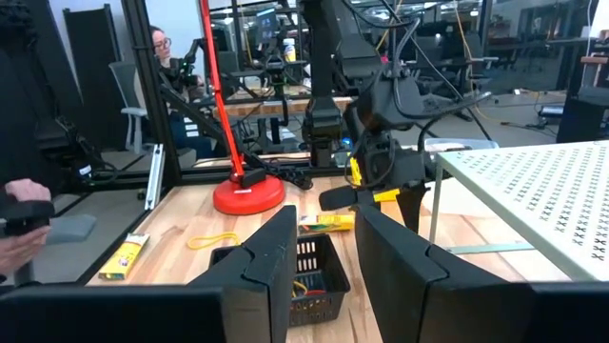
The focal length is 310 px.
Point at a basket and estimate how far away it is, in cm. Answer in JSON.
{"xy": [320, 272], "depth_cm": 42.5}
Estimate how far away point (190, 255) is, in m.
0.48
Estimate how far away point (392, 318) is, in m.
0.08
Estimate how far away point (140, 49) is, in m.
0.64
